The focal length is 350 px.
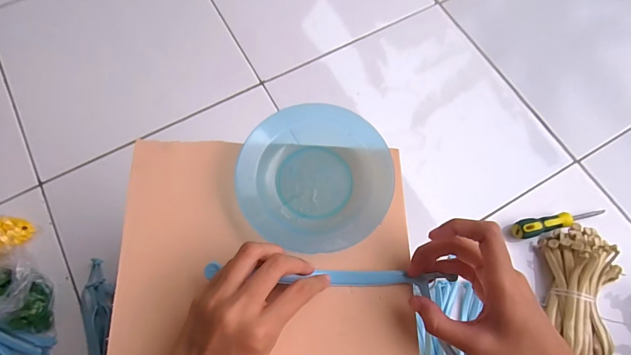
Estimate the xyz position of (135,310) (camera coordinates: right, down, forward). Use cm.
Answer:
(-14.3, 10.6, 27.6)

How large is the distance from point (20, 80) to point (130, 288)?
2.136 feet

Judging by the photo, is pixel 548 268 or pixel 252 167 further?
pixel 548 268

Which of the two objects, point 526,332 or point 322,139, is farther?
point 322,139

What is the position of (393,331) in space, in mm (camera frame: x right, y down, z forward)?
(62, 122, 274)

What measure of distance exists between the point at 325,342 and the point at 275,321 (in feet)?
0.228

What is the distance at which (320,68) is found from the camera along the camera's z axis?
9.277ft

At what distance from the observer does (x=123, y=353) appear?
26.5 cm

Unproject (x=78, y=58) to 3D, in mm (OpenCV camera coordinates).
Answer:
(-516, -259, 756)

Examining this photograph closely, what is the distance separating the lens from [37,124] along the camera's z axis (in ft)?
2.300

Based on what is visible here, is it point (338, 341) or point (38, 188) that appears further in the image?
point (38, 188)

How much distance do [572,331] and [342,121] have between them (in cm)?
43.5

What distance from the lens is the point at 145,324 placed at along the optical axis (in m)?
0.275

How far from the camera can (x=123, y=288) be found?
0.915 feet

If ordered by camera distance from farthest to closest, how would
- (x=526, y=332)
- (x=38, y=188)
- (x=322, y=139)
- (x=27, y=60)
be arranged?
1. (x=27, y=60)
2. (x=38, y=188)
3. (x=322, y=139)
4. (x=526, y=332)

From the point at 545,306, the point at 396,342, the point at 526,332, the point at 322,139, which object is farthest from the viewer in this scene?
the point at 545,306

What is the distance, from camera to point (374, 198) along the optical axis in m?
0.296

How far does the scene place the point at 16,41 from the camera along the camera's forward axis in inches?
26.35

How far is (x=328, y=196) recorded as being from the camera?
0.310 meters

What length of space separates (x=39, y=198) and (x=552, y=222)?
795mm

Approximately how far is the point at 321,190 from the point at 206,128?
0.376 m

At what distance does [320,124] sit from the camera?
31.5 centimetres

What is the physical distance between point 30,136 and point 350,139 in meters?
0.707
